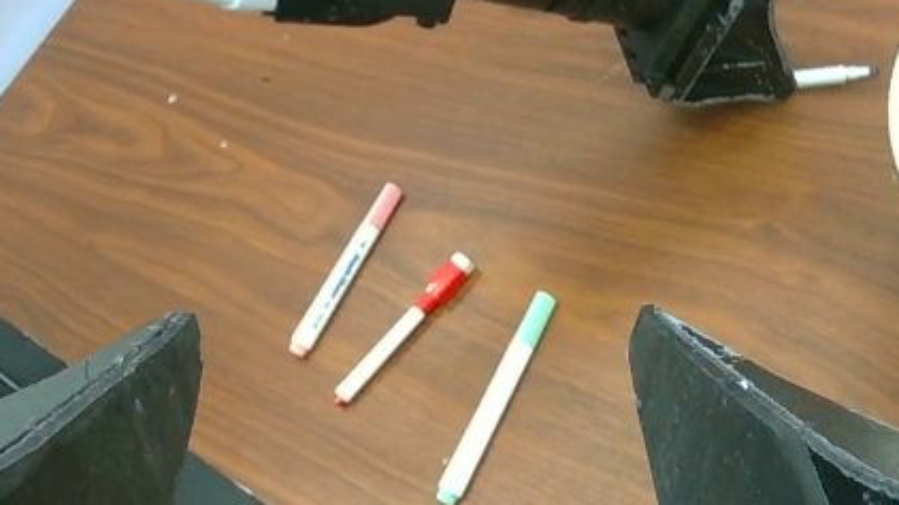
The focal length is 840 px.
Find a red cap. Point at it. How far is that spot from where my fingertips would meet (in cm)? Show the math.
Where the fingertips would meet: at (411, 329), depth ~ 14.9 cm
Red cap: at (456, 269), depth ~ 48.4 cm
Ahead = object depth - fingertip depth = 48.4 - 14.9 = 33.5 cm
Right of the fingertips ~ 2.3 cm
Down from the fingertips ~ 0.6 cm
Straight-line distance = sqrt(ahead**2 + right**2 + down**2) = sqrt(33.5**2 + 2.3**2 + 0.6**2) = 33.6 cm
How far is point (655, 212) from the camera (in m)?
0.466
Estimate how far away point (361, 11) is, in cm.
35.8
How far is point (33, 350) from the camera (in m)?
0.615
